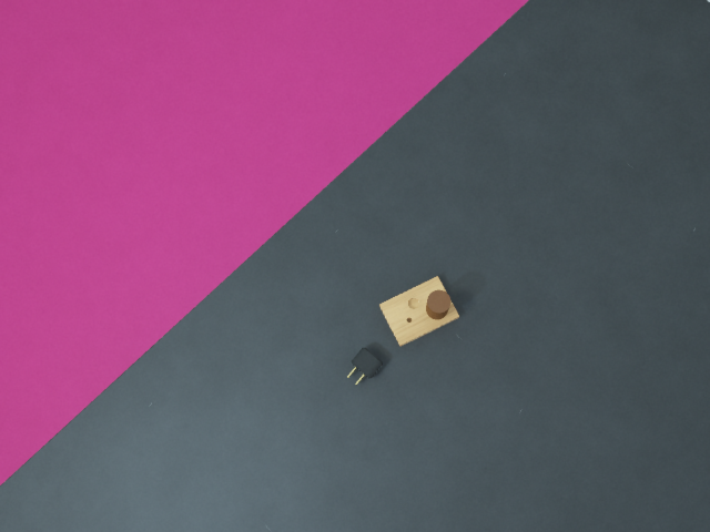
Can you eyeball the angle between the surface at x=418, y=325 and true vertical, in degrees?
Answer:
90°
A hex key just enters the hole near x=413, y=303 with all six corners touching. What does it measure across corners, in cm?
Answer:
1.4 cm
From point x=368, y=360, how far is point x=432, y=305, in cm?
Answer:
9.9 cm
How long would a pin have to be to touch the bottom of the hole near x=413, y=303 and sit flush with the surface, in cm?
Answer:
0.5 cm
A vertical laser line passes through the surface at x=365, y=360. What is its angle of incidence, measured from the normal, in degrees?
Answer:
1°
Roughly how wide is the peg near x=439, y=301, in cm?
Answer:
2.7 cm
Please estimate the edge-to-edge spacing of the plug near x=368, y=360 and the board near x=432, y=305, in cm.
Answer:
2.9 cm
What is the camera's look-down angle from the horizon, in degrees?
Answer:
74°
